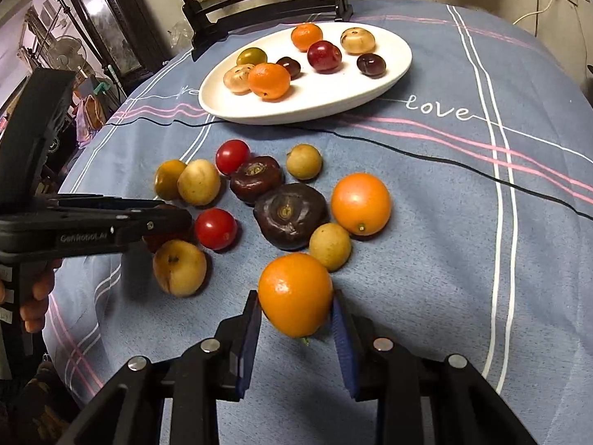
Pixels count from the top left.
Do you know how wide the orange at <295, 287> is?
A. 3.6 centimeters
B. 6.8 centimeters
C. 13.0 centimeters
A
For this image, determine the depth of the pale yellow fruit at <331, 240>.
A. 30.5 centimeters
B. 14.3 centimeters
B
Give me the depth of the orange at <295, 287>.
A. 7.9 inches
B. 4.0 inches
B
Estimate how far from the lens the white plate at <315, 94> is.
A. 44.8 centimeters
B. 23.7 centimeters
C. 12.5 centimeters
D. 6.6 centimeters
B
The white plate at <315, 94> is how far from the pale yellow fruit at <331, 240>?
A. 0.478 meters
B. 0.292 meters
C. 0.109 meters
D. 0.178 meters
D
